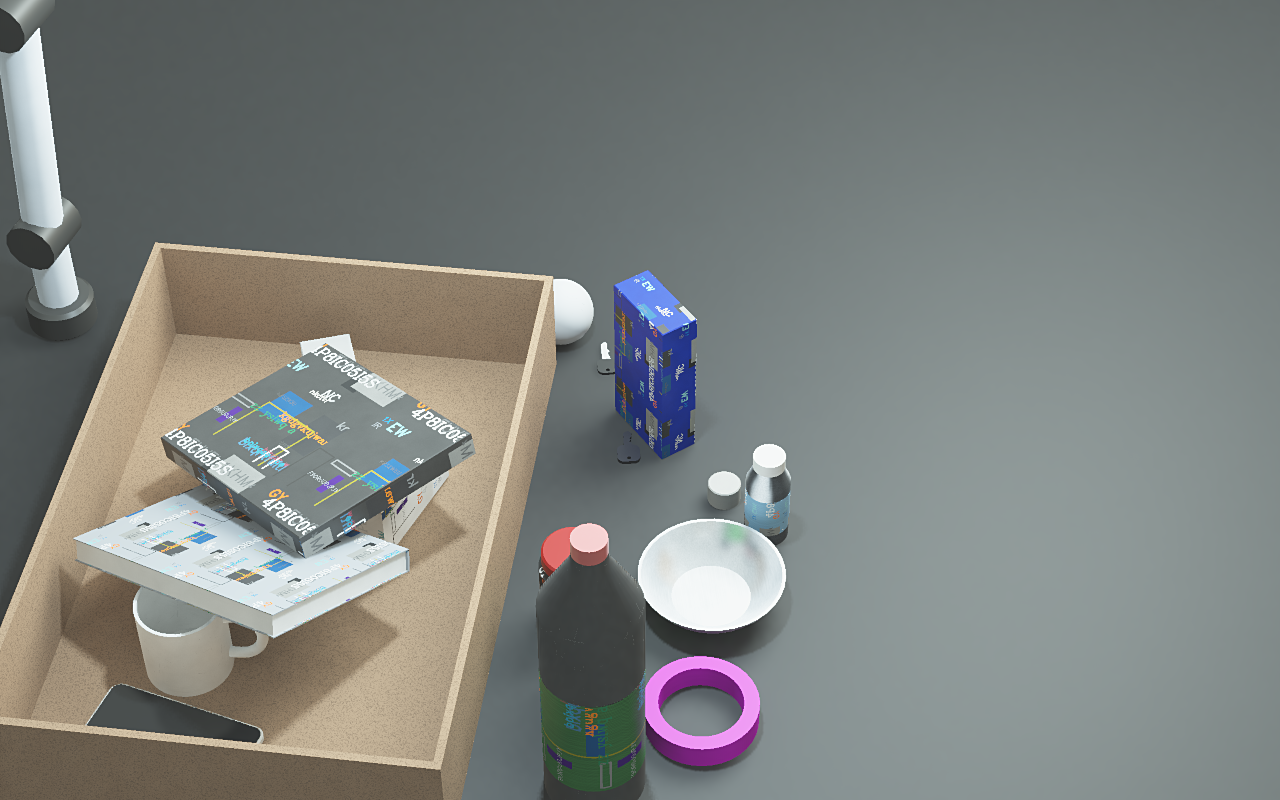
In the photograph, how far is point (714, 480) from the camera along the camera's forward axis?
2.380m

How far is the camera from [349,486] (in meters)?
2.223

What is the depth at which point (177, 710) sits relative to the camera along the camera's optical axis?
2199 mm

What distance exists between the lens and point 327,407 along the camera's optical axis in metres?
2.328

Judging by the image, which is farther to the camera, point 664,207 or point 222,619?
point 664,207

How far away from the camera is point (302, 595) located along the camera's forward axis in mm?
2118

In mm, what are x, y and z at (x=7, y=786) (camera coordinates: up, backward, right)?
(-328, -2116, -537)

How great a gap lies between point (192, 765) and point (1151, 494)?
949 millimetres

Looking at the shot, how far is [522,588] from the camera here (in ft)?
7.590

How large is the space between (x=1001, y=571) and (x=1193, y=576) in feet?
0.585

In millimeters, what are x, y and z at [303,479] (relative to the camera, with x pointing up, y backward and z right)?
(-72, -2242, -303)

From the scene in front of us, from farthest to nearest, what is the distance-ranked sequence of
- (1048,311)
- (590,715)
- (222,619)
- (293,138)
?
(293,138) → (1048,311) → (222,619) → (590,715)

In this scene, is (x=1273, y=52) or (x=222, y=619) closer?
(x=222, y=619)

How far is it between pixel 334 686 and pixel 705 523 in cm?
37.6

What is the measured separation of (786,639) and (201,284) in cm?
70.2

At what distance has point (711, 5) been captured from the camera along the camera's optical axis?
2.957 metres

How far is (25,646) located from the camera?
2.173 metres

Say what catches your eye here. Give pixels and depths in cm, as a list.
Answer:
- book (236, 562): 217.8 cm
